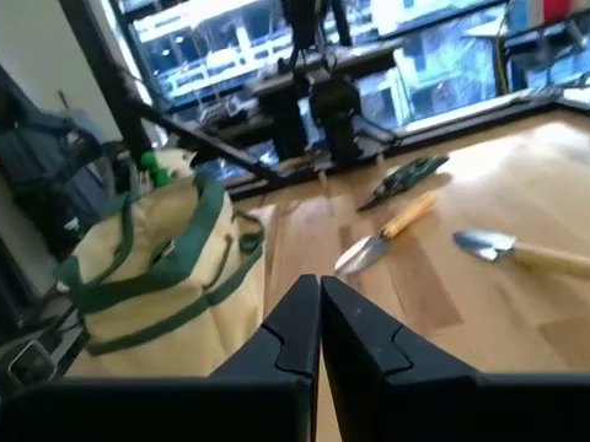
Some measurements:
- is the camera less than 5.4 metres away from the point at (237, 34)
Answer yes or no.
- Yes
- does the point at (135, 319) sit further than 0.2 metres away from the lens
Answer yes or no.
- Yes
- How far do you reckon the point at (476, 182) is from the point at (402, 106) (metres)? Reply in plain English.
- The real-world distance between the point at (476, 182) and the point at (402, 106) is approximately 3.167 metres.
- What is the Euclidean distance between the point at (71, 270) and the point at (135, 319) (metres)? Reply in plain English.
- A string stretched from the point at (71, 270) to the point at (135, 319) would measure 0.067 metres.
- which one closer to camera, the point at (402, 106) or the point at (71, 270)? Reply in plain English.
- Of the point at (402, 106) and the point at (71, 270), nearest the camera position is the point at (71, 270).
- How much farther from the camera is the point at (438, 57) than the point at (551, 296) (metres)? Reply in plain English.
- Measured from the camera, the point at (438, 57) sits behind the point at (551, 296) by 2.979 metres.
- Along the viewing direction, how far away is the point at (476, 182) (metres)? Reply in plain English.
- The point at (476, 182) is at a depth of 0.536 metres.
